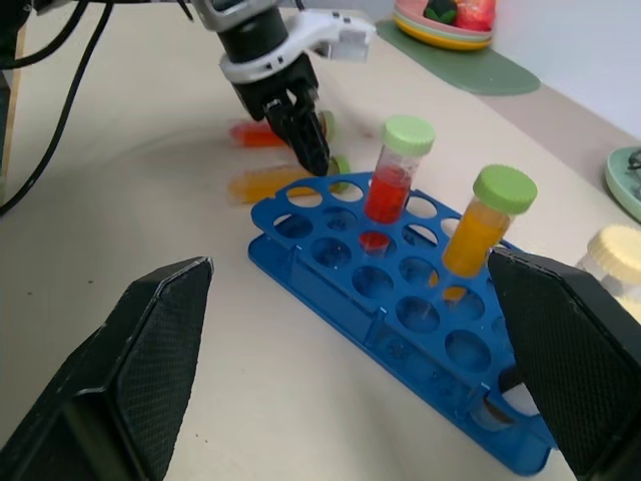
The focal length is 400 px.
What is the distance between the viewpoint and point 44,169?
0.342 meters

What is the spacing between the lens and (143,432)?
0.062 meters

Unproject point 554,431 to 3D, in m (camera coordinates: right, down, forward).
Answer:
(0.043, 0.035, 0.073)

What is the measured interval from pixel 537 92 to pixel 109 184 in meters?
0.646

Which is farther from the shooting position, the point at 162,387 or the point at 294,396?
the point at 294,396

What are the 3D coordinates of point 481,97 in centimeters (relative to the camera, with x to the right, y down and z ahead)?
(24.2, -21.6, 60.2)

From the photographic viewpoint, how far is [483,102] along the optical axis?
0.589 metres

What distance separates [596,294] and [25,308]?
0.995ft

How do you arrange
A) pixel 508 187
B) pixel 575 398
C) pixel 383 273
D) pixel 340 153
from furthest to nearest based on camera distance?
pixel 340 153, pixel 383 273, pixel 508 187, pixel 575 398

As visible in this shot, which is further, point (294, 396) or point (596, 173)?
point (596, 173)

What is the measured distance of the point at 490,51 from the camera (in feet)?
2.445

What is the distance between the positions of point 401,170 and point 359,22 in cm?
13.6

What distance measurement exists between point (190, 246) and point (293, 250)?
0.094 metres

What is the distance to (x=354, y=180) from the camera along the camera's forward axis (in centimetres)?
33.1

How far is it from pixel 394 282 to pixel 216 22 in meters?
0.208

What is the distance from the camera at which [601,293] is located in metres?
0.070

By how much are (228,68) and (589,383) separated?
0.297 m

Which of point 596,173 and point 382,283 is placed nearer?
point 382,283

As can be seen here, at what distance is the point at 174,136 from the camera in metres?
0.405

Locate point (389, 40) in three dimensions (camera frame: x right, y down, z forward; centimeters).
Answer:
(12.2, -35.9, 71.4)

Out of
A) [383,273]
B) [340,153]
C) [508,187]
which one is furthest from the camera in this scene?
[340,153]

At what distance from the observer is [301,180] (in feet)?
1.041

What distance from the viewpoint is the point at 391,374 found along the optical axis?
0.263 meters
